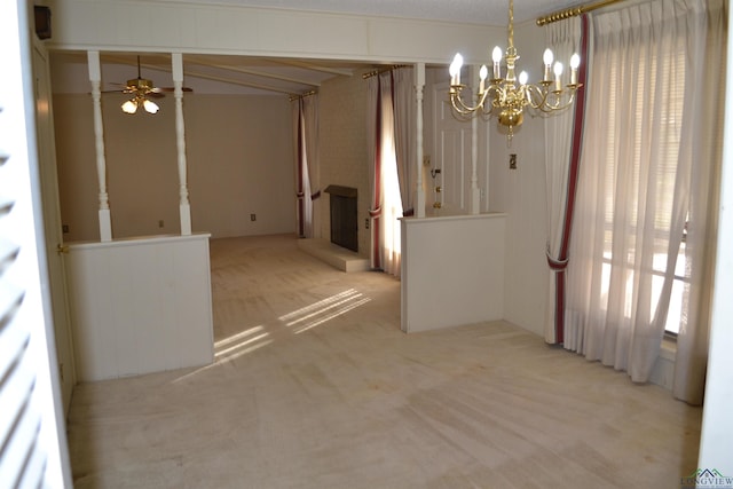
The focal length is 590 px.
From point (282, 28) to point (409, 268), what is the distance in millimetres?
2217

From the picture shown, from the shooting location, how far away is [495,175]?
545 cm

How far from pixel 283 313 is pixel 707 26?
4.15m

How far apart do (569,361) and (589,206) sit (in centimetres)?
116

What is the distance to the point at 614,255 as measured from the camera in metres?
4.11

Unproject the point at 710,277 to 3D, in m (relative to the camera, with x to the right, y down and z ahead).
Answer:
(2.00, 0.19, 3.44)

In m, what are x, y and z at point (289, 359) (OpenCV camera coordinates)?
(-0.60, 0.88, 4.56)

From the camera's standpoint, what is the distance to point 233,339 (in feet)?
16.5

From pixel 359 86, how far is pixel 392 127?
42.8 inches

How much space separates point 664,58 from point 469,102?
210cm

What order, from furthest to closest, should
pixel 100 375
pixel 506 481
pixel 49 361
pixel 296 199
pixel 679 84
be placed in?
pixel 296 199 → pixel 100 375 → pixel 679 84 → pixel 506 481 → pixel 49 361

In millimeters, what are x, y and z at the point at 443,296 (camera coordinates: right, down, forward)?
(693, 462, 5305)

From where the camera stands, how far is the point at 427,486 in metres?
2.83

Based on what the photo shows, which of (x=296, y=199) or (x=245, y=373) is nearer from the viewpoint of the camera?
(x=245, y=373)

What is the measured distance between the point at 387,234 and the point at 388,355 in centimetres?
300

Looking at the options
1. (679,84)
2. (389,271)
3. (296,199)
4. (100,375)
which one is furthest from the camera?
(296,199)

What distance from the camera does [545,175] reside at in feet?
15.6

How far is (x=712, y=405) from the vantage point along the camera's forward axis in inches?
26.5

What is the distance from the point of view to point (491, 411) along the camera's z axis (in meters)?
3.60

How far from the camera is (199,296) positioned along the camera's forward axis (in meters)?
4.46

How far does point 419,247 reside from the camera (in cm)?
518

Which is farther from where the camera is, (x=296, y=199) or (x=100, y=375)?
(x=296, y=199)

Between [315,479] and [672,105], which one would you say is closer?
[315,479]
